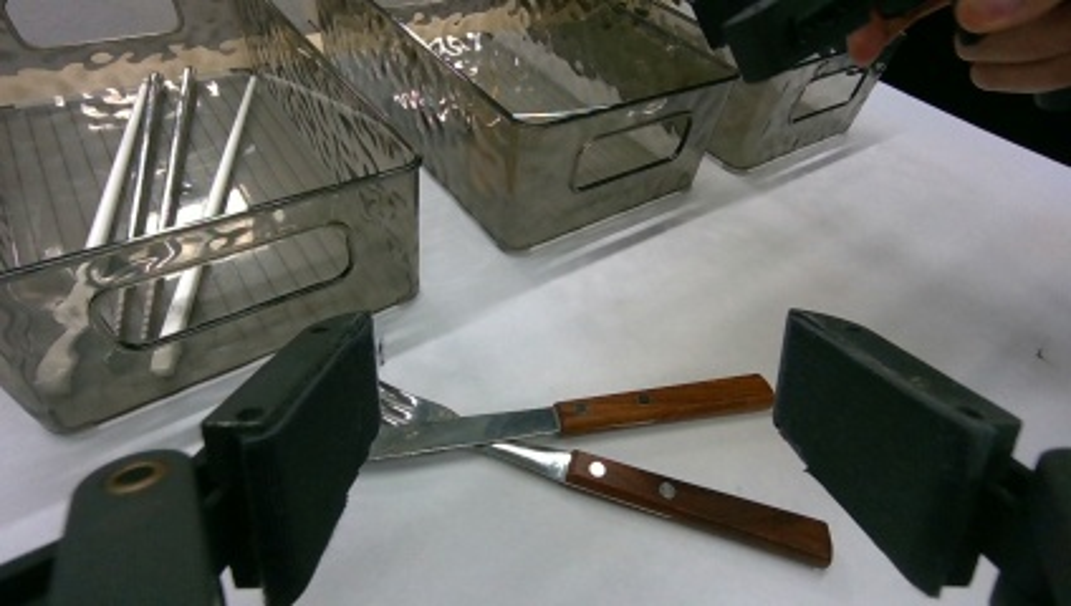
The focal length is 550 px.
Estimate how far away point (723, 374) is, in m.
0.25
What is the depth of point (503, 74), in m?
0.43
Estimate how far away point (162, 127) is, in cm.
32.8
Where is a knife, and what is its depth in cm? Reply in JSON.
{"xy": [738, 395], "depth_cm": 23.3}
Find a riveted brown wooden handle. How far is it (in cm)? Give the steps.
Position in the image: (769, 526)
Edges: (571, 463), (830, 548)
Apparent span = √((830 − 571)² + (548 − 463)²) = 273 px
Physical span ≈ 9.5 cm
Distance from the camera = focal length × physical span / apparent span = 550 × 9.5 / 273 = 19.1 cm
